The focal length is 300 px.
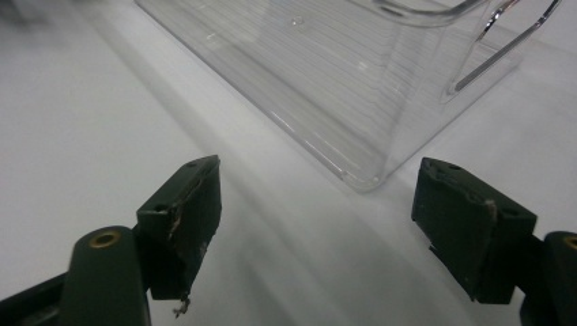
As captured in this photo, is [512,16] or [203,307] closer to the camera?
[203,307]

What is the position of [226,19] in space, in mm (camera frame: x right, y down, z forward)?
(-46, -108, 222)

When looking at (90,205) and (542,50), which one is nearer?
(90,205)

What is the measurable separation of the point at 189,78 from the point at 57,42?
0.112 m

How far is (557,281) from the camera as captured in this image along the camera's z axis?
0.054 meters

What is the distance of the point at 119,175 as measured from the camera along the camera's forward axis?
0.136m

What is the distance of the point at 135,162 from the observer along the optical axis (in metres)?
0.141

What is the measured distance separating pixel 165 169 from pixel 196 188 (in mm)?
71

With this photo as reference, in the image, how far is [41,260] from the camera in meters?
0.113

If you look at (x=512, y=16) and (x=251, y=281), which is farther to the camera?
(x=512, y=16)

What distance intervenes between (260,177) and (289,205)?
20 mm

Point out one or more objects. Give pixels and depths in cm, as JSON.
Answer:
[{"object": "tray", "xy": [354, 75], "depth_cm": 17.7}]

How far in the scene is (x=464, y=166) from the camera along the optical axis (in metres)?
0.136

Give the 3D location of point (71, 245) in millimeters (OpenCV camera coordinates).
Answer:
(-86, 33, 117)

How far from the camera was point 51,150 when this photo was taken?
0.481 feet

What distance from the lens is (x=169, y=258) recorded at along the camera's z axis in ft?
0.221

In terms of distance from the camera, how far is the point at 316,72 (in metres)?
0.180

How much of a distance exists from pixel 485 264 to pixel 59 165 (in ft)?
0.568
